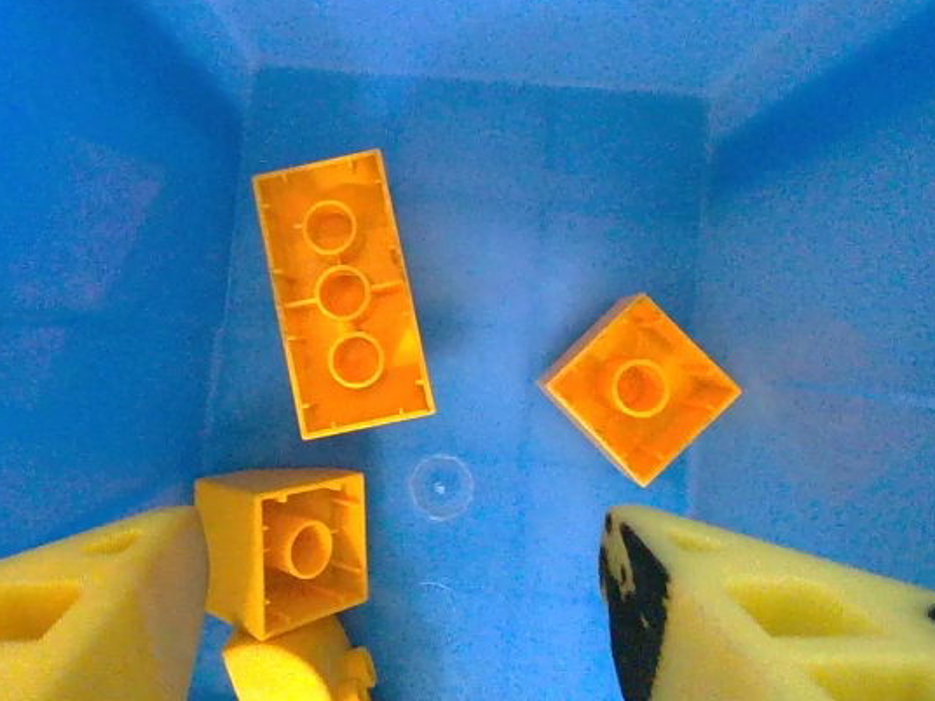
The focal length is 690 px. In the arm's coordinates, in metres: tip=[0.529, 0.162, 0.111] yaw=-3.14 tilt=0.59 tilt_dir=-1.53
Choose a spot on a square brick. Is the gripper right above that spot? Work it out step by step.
Square brick: at (641, 389)
Going straight down, the gripper lands at: (410, 461)
Error right in the picture ≈ 0.055 m
Error up in the picture ≈ 0.019 m
Picture right, in the arm's axes = (cos(yaw), sin(yaw)) = (cos(-3.14), sin(-3.14)) = (-1.000, -0.002)
Picture up, in the arm's axes = (-sin(yaw), cos(yaw)) = (0.002, -1.000)
Move = error right * picture right + error up * picture up = 0.055 * (-1.000, -0.002) + 0.019 * (0.002, -1.000) = (-0.055, -0.019) m
Goal = tip + move = (0.529, 0.162) + (-0.055, -0.019) = (0.474, 0.143) m
Distance to move = sqrt((-0.055)^2 + (-0.019)^2) = 0.058 m
Lined up (within 0.02 m)? 0.058 >= 0.02, so no
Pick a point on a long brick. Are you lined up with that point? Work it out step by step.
Long brick: at (344, 295)
Going straight down, the gripper lands at: (410, 461)
Error right in the picture ≈ -0.015 m
Error up in the picture ≈ 0.042 m
Picture right, in the arm's axes = (cos(yaw), sin(yaw)) = (cos(-3.14), sin(-3.14)) = (-1.000, -0.002)
Picture up, in the arm's axes = (-sin(yaw), cos(yaw)) = (0.002, -1.000)
Move = error right * picture right + error up * picture up = -0.015 * (-1.000, -0.002) + 0.042 * (0.002, -1.000) = (0.015, -0.042) m
Goal = tip + move = (0.529, 0.162) + (0.015, -0.042) = (0.544, 0.120) m
Distance to move = sqrt(0.015^2 + (-0.042)^2) = 0.045 m
Lined up (within 0.02 m)? 0.045 >= 0.02, so no
